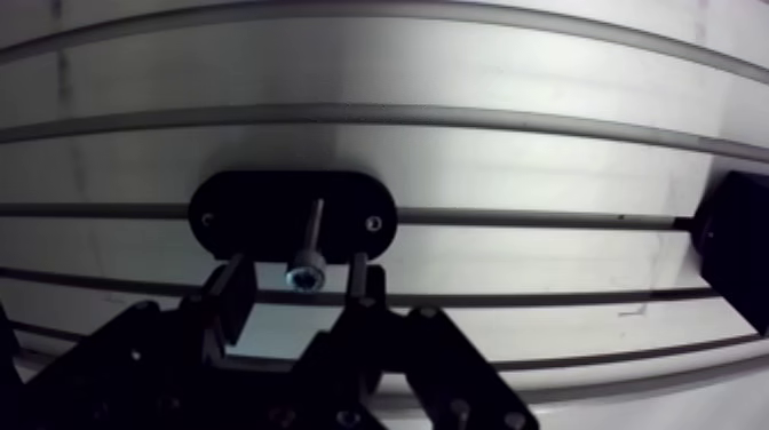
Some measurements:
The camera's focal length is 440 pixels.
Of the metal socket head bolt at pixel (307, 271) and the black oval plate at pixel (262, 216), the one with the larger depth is the black oval plate.
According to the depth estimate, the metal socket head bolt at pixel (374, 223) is 208 millimeters from the camera.
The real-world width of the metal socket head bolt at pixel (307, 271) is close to 14 millimeters.
